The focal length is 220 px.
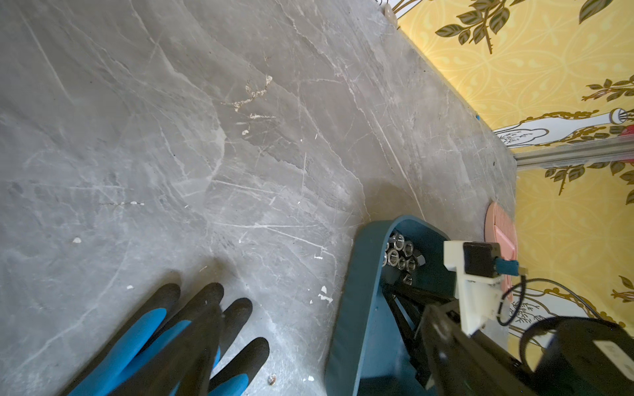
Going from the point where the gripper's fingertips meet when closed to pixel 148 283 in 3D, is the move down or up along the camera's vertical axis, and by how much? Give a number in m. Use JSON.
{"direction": "down", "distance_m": 0.023}

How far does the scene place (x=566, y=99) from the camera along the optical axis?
0.484 meters

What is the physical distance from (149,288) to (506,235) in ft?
2.291

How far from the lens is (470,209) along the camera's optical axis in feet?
1.616

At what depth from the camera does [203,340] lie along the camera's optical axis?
0.083 meters

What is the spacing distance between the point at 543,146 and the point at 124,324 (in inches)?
37.83

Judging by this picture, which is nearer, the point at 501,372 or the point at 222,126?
the point at 501,372

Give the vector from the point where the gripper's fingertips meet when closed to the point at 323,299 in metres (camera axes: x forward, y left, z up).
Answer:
(0.184, -0.007, -0.076)

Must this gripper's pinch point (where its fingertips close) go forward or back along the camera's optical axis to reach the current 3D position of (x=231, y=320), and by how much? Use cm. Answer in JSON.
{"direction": "forward", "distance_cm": 8.6}

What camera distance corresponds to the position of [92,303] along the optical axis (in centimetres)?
17.1

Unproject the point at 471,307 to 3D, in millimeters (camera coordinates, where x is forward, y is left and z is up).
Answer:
(234, -162, -115)

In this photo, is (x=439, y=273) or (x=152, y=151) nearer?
(x=152, y=151)

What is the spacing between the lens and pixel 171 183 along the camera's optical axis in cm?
20.3

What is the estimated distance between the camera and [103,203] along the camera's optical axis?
178mm

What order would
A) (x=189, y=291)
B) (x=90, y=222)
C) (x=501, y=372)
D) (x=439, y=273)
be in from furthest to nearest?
(x=439, y=273), (x=189, y=291), (x=90, y=222), (x=501, y=372)

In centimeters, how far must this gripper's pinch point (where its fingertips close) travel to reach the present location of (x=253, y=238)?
15.9

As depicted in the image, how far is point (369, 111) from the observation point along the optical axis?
0.343m

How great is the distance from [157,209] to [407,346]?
0.303 meters

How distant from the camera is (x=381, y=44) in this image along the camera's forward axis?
0.368m

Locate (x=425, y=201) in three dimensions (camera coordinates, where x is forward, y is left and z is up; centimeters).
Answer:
(40.6, -19.6, -1.6)

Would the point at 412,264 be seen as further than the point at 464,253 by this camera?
Yes

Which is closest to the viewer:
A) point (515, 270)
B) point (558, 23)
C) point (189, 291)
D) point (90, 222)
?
point (90, 222)

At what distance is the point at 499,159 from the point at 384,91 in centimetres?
45.7

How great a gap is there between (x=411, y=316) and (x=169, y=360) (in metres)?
0.304

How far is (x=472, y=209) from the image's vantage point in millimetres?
499

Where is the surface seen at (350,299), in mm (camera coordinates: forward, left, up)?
(271, -39, -123)

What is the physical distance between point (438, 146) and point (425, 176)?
0.077m
